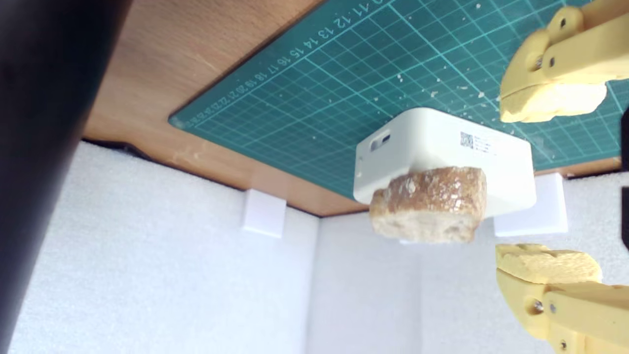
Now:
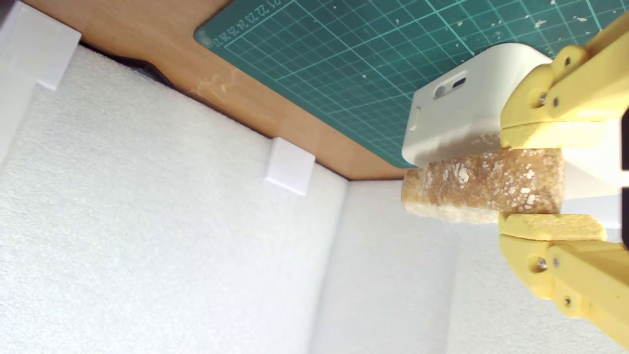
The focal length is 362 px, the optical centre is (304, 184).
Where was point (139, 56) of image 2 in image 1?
[119, 139]
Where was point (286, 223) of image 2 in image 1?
[267, 266]
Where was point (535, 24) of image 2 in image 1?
[431, 95]
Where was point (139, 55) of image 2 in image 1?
[119, 138]
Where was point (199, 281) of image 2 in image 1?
[192, 334]
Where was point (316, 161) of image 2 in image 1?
[288, 205]
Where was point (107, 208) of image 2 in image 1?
[101, 277]
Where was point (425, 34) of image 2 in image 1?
[353, 107]
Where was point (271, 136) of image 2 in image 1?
[244, 189]
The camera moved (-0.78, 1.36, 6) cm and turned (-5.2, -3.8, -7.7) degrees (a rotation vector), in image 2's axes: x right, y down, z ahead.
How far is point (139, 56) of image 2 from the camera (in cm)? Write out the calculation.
Match in image 1: (119, 139)
Lens distortion: small
Without the rotation = (119, 139) rotated by (5.2, 3.8, 7.7) degrees = (155, 84)
Parallax in y = 84 - 56 = 28 px
Pixels from centre = 84 - 184 = -100 px
Depth = (focal length * move down - pixels from centre * move ahead) / parallax = (362 * 1.36 - (-100) * 6) / 28 = (492.32 - (-600)) / 28 = 1092.32 / 28 = 39.0 cm
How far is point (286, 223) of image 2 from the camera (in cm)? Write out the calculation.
Match in image 1: (267, 266)
Lens distortion: small
Without the rotation = (267, 266) rotated by (5.2, 3.8, 7.7) degrees = (283, 228)
Parallax in y = 228 - 223 = 5 px, too small to triangulate
Estimated depth: about 54.5 cm
